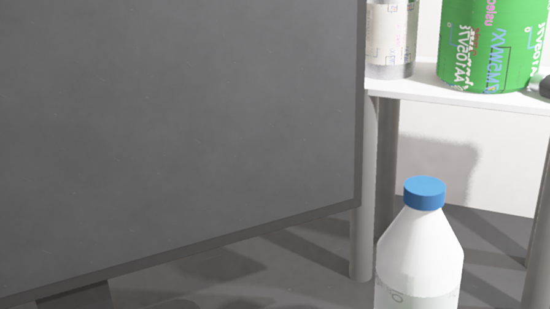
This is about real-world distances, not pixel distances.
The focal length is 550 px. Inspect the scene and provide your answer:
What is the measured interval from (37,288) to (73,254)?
1.45 inches

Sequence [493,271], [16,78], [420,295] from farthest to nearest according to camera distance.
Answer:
[493,271], [420,295], [16,78]

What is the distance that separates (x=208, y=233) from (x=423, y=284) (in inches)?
6.86

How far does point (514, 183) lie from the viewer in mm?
688

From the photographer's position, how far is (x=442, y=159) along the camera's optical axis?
2.338 feet

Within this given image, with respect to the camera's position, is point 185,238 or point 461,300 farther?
point 461,300

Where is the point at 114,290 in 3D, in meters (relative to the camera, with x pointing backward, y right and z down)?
(-0.609, -0.178, 0.151)

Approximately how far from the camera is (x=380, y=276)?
1.414 feet

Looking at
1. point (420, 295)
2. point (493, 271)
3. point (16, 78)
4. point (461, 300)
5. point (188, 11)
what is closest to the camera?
point (16, 78)

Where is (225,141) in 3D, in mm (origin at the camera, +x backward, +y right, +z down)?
(-427, -38, -10)

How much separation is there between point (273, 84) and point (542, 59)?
35.7 centimetres

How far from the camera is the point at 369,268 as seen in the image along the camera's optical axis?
0.60 m

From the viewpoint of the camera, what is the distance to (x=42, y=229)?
1.298ft

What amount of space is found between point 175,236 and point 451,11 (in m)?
0.30

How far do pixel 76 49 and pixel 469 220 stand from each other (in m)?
0.53

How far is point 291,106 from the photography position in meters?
0.44

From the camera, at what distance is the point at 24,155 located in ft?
1.21

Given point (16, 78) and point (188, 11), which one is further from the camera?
point (188, 11)

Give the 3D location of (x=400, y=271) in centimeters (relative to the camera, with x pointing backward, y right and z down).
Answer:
(-40.9, 9.3, 8.7)

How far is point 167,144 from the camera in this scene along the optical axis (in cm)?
40.9

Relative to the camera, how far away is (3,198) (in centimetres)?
37.6

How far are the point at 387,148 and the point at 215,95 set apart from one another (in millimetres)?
273

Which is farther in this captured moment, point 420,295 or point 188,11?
point 420,295
